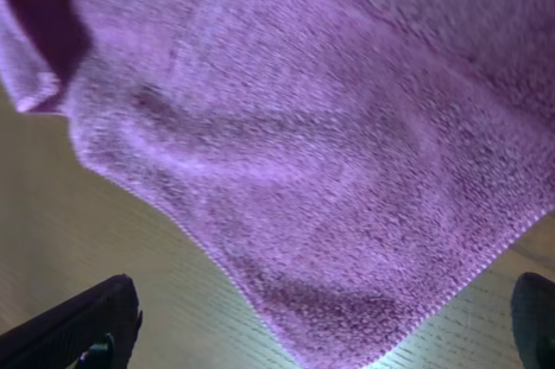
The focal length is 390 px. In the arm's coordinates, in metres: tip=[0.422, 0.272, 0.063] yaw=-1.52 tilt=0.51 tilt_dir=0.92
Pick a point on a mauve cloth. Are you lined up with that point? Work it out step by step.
Mauve cloth: at (354, 107)
Where the gripper would land: (388, 231)
Error right in the picture ≈ -0.015 m
Error up in the picture ≈ 0.052 m
Picture right, in the arm's axes = (cos(yaw), sin(yaw)) = (cos(-1.52), sin(-1.52)) = (0.051, -0.999)
Picture up, in the arm's axes = (-sin(yaw), cos(yaw)) = (0.999, 0.051)
Move = error right × picture right + error up × picture up = -0.015 × (0.051, -0.999) + 0.052 × (0.999, 0.051) = (0.051, 0.018) m
Target = tip + move = (0.422, 0.272) + (0.051, 0.018) = (0.473, 0.290) m
Length of the move = √(0.051² + 0.018²) = 0.054 m
Lined up (within 0.02 m)? 0.054 ≥ 0.02, so no
